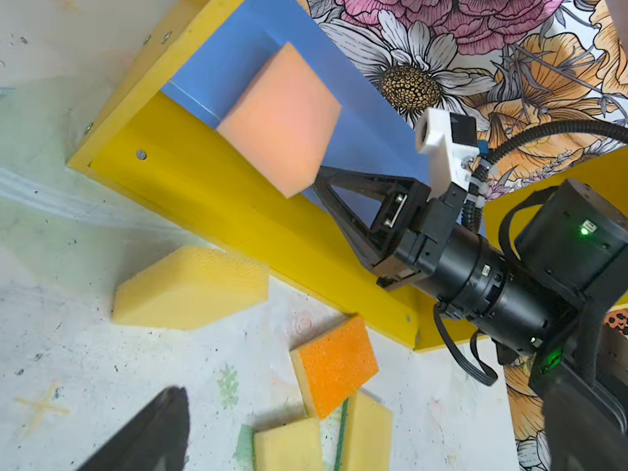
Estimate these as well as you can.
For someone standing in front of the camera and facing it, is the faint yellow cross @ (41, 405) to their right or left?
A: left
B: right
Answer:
B
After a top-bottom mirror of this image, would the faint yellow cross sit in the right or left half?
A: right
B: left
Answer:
B
